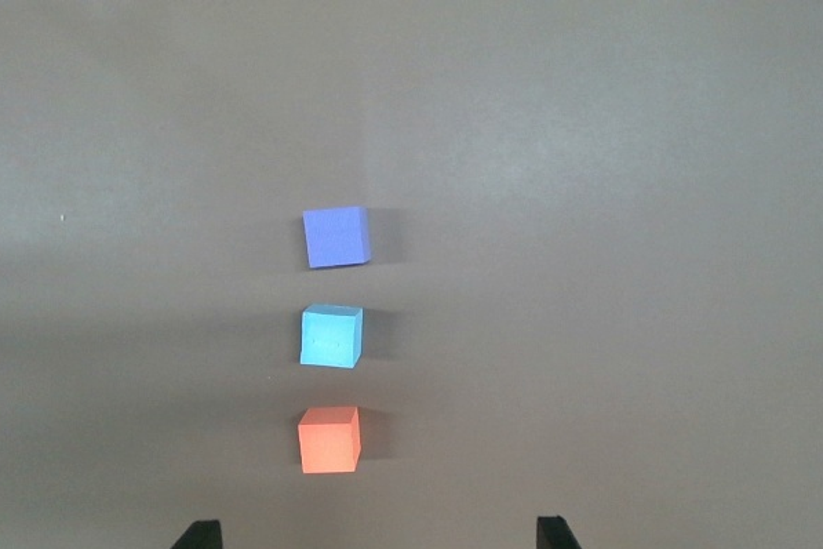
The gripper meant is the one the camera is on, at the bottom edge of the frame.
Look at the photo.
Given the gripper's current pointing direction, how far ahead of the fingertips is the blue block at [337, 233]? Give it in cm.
About 43 cm.

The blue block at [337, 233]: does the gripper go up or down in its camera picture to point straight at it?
Up.

